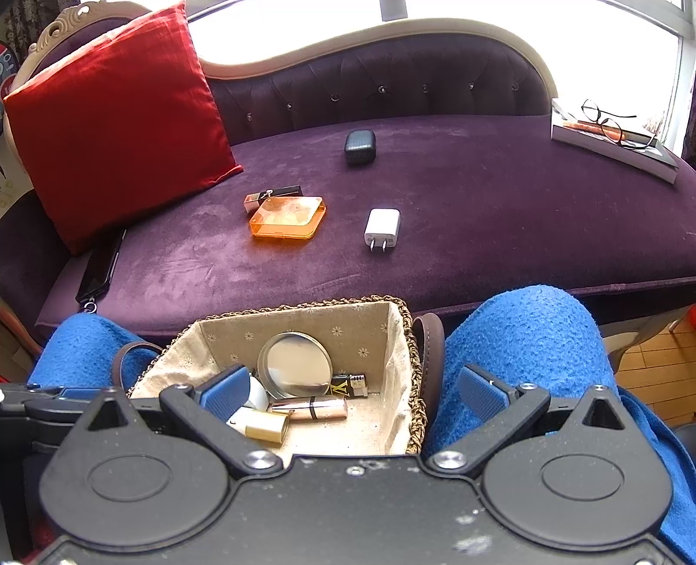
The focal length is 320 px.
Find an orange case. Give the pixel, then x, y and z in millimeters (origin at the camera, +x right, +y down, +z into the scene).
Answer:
(288, 216), at (-77, -80, 359)

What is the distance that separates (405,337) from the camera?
235 millimetres

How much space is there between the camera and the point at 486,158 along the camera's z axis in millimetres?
424

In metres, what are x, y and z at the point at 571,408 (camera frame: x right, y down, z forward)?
(0.064, 0.036, 0.076)

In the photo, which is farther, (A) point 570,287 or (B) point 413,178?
(B) point 413,178

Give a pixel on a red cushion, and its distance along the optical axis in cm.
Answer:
[118, 113], 36.5 cm

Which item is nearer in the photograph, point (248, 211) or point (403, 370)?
point (403, 370)

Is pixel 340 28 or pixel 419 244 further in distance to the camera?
pixel 340 28

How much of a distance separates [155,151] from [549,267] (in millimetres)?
585

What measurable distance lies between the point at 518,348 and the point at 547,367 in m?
0.020

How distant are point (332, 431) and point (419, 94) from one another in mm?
615

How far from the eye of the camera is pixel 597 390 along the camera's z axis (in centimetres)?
7.6

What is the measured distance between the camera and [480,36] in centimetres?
47.8

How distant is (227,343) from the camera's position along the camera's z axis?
0.311m

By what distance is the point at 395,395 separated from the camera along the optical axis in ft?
0.721

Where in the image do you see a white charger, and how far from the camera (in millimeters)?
(383, 227), 326 millimeters

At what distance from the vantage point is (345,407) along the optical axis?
277 mm

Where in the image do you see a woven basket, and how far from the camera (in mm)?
(409,330), 236 mm

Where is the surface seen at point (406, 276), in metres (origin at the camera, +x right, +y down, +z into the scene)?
(0.048, -0.010, 0.307)

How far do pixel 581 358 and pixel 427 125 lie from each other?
512mm

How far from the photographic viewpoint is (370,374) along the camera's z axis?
11.82 inches

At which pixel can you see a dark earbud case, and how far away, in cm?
[360,147], 44.0 cm
